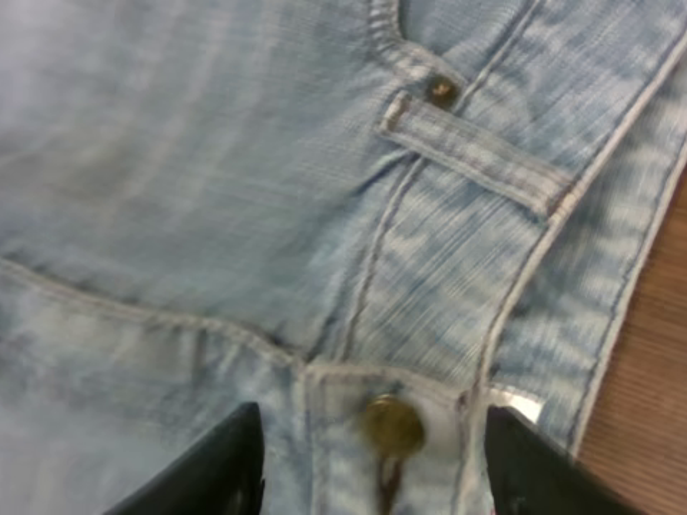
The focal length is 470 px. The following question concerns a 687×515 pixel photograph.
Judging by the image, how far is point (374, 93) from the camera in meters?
0.145

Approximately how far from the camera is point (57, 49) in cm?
18.3

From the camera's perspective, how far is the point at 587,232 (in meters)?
0.124

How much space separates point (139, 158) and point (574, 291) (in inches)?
5.87

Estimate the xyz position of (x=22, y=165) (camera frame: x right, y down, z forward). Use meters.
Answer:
(-0.119, -0.035, 0.183)

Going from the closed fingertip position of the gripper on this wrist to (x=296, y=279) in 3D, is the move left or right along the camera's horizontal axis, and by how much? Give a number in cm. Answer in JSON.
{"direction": "left", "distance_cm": 2.3}

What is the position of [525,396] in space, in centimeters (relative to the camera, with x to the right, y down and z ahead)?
(5.1, 3.9, 12.6)

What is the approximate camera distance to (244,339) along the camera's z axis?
152 millimetres

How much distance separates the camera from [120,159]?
0.171 meters

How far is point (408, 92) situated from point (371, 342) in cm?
7.8

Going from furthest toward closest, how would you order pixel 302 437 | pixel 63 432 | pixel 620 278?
pixel 63 432 → pixel 302 437 → pixel 620 278

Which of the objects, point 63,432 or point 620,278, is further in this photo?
point 63,432

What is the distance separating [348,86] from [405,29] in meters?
0.025

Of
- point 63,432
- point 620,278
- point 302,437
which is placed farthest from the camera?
point 63,432

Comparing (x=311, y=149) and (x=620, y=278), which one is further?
(x=311, y=149)

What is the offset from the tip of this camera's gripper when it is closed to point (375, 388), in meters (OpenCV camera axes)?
(0.001, 0.004, 0.043)

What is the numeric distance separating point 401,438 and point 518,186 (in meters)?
0.081

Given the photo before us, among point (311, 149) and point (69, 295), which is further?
point (69, 295)

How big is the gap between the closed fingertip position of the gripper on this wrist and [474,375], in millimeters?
46

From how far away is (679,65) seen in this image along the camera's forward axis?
0.120 m

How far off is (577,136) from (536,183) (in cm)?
1.8

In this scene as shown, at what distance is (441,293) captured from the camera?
5.30 inches

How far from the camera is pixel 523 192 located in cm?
13.0

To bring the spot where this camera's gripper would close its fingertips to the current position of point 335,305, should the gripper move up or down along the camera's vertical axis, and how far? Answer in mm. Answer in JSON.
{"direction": "up", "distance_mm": 20}

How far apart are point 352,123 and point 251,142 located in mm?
35

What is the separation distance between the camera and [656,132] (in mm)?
120

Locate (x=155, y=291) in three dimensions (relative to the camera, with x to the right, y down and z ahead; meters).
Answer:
(-0.063, 0.011, 0.163)
